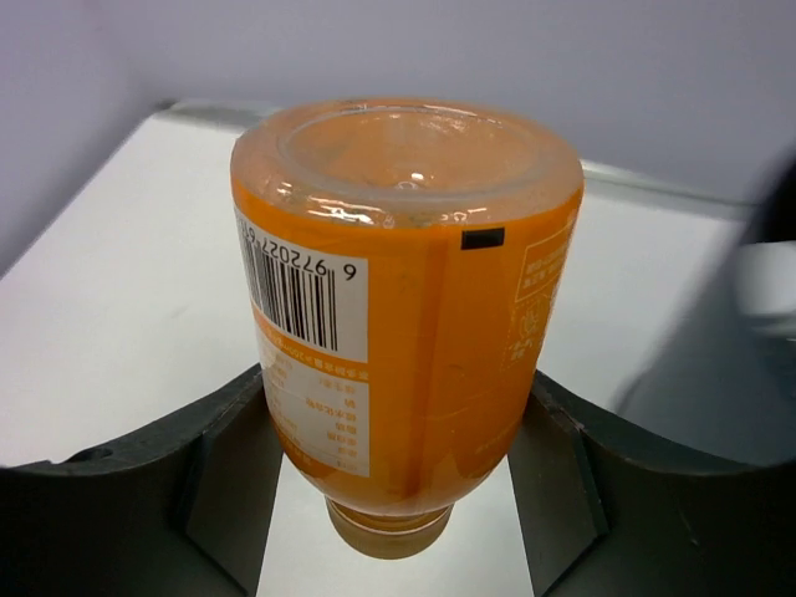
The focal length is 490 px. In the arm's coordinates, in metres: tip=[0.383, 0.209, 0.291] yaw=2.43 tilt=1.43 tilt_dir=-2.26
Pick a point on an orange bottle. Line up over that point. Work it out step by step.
Orange bottle: pixel (398, 311)
Spot straight below the gripper: (393, 365)
Offset right in the picture ≈ 0.014 m
Offset up in the picture ≈ -0.026 m (measured in the arm's xy plane; from this camera angle, the point appears above the landing spot)
Picture right, in the arm's axes = (cos(yaw), sin(yaw)) = (cos(2.43), sin(2.43)) = (-0.757, 0.653)
Picture up, in the arm's axes = (-sin(yaw), cos(yaw)) = (-0.653, -0.757)
Move = offset right · picture right + offset up · picture up = 0.014 · (-0.757, 0.653) + (-0.026) · (-0.653, -0.757) = (0.006, 0.029) m
Target = tip + move = (0.383, 0.209) + (0.006, 0.029) = (0.389, 0.238) m
Length of the move = √(0.006² + 0.029²) = 0.030 m
Lined up already (within 0.02 m)? 0.030 ≥ 0.02, so no
